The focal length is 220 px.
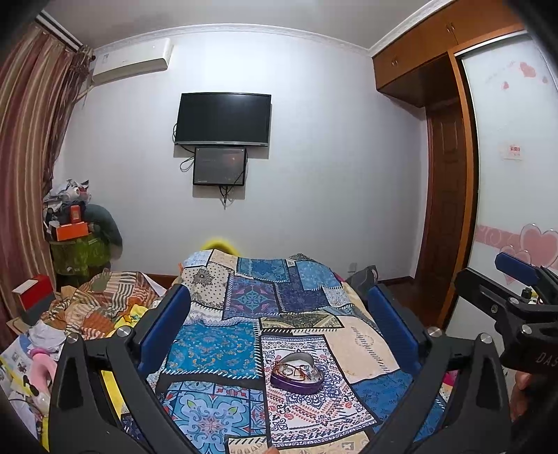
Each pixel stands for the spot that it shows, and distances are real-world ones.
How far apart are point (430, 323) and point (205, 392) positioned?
1.88 m

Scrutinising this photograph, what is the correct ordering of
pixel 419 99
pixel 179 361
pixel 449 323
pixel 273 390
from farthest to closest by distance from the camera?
pixel 419 99 → pixel 449 323 → pixel 179 361 → pixel 273 390

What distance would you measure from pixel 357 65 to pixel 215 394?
2507 millimetres

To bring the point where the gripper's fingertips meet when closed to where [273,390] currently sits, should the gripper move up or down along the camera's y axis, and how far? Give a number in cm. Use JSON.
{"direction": "down", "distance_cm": 28.5}

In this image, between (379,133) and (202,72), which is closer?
(202,72)

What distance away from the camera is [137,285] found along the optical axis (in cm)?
95.2

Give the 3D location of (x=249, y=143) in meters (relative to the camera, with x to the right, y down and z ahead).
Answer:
(-0.228, -0.608, 1.518)

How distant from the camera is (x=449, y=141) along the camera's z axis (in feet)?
4.90

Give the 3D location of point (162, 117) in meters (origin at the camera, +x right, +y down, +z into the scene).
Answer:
(-0.959, -0.880, 1.410)

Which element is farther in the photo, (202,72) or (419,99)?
(419,99)

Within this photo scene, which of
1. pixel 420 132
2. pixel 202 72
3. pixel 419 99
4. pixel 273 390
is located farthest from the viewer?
pixel 420 132

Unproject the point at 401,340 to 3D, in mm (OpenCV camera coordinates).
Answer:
(55, 52, 75)

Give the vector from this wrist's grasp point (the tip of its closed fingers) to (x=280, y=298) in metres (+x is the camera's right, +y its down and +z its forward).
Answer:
(0.004, 0.262, 0.699)

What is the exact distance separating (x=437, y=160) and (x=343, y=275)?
61.32 inches

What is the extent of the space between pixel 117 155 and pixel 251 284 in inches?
63.00

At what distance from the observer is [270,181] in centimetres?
167.1

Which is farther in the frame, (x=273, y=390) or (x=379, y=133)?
(x=379, y=133)

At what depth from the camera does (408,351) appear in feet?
0.22

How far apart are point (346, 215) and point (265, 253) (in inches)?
30.79

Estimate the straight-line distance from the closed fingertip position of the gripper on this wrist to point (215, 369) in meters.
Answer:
0.37

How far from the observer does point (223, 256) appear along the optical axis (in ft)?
3.41

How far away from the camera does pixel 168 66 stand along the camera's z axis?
131.8 centimetres

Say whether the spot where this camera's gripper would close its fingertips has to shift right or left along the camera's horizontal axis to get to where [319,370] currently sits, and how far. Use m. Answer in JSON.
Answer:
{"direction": "right", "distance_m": 0.079}

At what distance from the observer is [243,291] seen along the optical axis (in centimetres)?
82.0

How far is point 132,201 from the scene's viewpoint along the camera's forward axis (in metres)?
1.47

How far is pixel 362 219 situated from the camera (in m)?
1.89

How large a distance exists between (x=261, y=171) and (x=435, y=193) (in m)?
1.76
